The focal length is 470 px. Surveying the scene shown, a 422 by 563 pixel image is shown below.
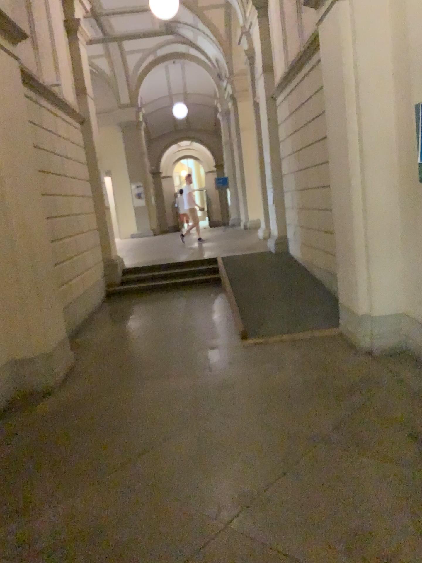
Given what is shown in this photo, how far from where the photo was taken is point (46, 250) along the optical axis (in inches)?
166

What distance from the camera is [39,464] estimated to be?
287 centimetres

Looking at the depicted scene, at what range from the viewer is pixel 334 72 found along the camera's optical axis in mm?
3908

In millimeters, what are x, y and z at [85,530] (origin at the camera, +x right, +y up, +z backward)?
(-592, -1174, -2215)

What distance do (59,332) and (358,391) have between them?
2.62 m

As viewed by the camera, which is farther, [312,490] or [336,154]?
[336,154]

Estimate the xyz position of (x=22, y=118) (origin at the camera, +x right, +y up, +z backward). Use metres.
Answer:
(-1.60, 1.35, -3.97)

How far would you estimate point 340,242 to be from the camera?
4152 mm

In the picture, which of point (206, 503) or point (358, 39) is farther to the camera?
point (358, 39)

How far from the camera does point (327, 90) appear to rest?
4059 millimetres

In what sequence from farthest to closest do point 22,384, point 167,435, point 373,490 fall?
point 22,384, point 167,435, point 373,490

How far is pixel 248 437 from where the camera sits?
2.88m

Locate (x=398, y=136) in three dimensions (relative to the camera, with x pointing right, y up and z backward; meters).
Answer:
(1.44, 1.11, -3.65)

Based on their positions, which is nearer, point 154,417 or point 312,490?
point 312,490

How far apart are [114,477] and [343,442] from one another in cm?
130

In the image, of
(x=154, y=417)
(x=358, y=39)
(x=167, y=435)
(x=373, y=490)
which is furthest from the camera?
(x=358, y=39)

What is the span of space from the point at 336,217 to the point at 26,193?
2.66 m

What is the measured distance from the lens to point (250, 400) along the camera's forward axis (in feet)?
11.2

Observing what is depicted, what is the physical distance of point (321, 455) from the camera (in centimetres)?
259

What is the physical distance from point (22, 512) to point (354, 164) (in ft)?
11.0

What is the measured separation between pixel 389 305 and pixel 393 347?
0.38m

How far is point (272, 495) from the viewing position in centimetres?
231

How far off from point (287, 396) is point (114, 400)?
1347mm
